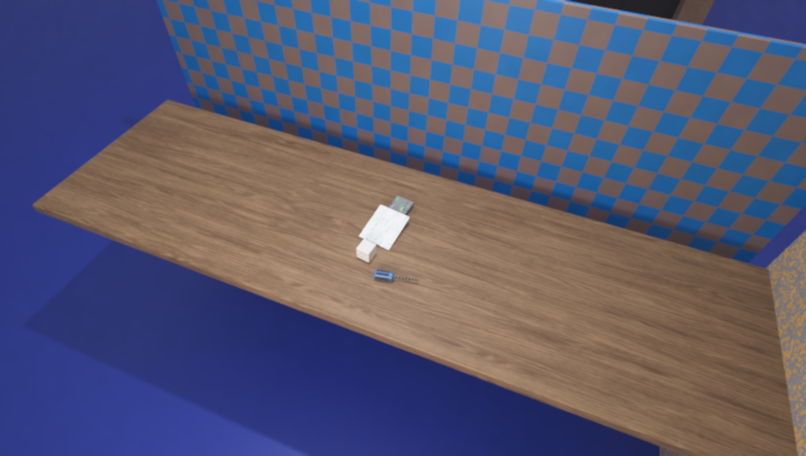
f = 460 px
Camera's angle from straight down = 41°
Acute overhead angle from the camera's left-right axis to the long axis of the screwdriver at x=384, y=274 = 9°
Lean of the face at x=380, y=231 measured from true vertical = 81°
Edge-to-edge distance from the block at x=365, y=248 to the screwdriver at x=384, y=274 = 3.8 cm
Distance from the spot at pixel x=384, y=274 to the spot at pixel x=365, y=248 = 8.4 cm
